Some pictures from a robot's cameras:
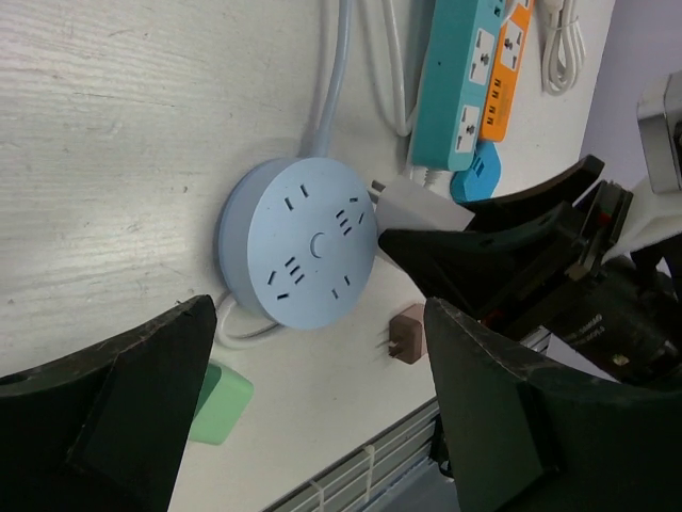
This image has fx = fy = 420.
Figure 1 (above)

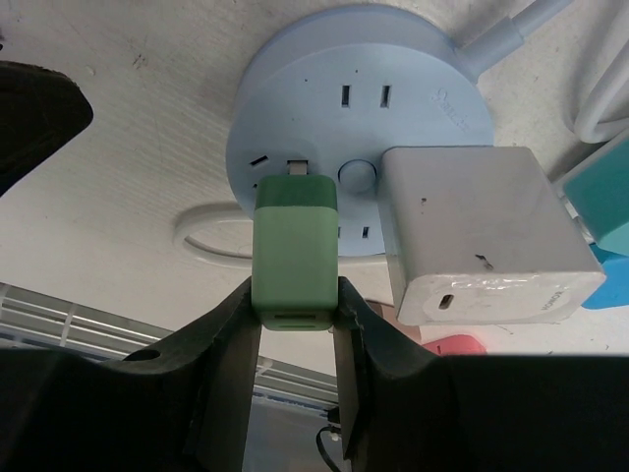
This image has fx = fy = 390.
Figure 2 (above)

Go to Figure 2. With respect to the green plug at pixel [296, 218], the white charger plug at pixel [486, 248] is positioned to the right in the frame.
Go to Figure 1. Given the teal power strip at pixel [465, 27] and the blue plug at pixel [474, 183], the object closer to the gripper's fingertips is the teal power strip.
